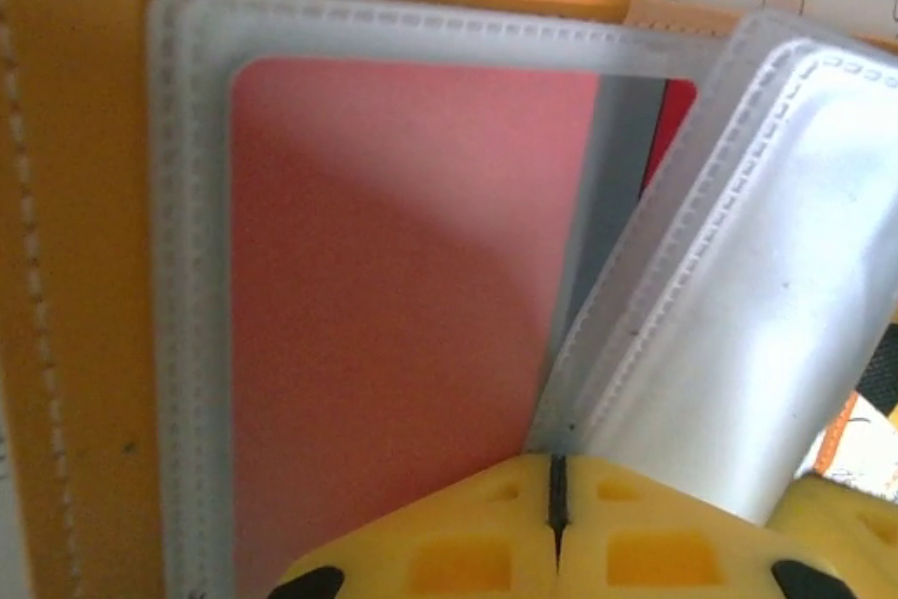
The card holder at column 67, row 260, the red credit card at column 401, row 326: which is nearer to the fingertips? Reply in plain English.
The red credit card is the nearer one.

